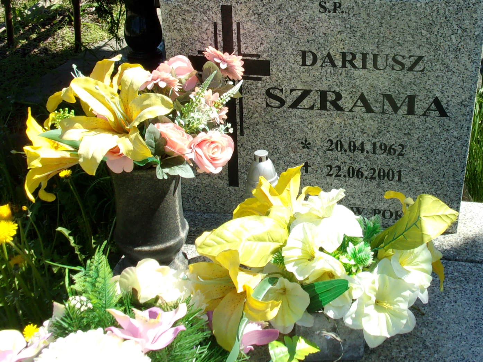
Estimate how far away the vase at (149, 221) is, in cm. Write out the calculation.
Edges: (135, 169), (135, 265)
True size ≈ 18.1 cm
Apparent size = 265 - 169 = 96 px
Focal length ≈ 730 px
Distance = focal length * true size / apparent size = 730 * 18.1 / 96 = 137.6 cm
